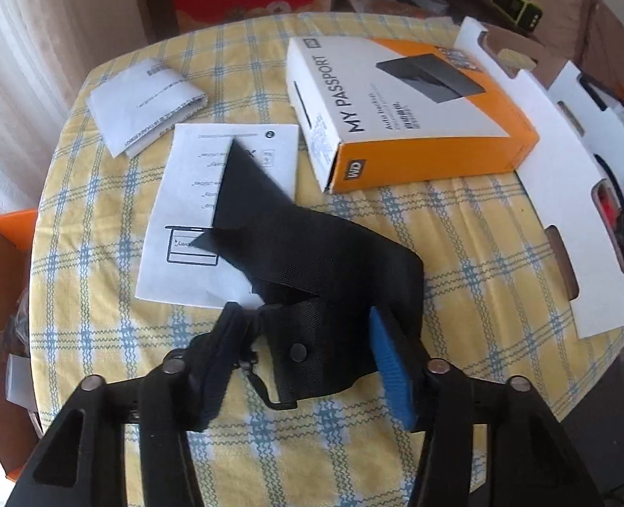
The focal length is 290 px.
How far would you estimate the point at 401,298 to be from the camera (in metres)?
0.117

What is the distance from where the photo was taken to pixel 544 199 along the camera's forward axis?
0.150 meters

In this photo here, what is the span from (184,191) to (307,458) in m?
0.144

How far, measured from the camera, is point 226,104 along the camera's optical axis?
0.174 meters

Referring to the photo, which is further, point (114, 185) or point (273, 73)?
point (273, 73)

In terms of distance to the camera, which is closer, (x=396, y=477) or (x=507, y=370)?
(x=396, y=477)

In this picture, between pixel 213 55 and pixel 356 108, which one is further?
pixel 213 55

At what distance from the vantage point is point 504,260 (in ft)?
0.474

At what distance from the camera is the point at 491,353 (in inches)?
4.85

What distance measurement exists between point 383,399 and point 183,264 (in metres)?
0.111

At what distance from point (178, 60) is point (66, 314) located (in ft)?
0.723

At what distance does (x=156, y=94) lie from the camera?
0.166 meters

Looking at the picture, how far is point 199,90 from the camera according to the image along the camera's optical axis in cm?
16.7

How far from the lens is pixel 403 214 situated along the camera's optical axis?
150 mm

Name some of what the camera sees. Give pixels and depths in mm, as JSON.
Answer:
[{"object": "white instruction sheet", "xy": [194, 196], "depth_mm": 144}, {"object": "black fabric pouch", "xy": [308, 262], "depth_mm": 117}, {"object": "yellow checked tablecloth", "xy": [450, 239], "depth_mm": 146}, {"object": "folded leaflet", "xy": [147, 97], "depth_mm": 165}]

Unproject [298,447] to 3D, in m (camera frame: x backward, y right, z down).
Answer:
(-0.105, -0.005, 0.083)

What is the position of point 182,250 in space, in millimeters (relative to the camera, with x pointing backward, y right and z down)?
(-133, -63, -1)

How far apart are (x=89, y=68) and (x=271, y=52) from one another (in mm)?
244
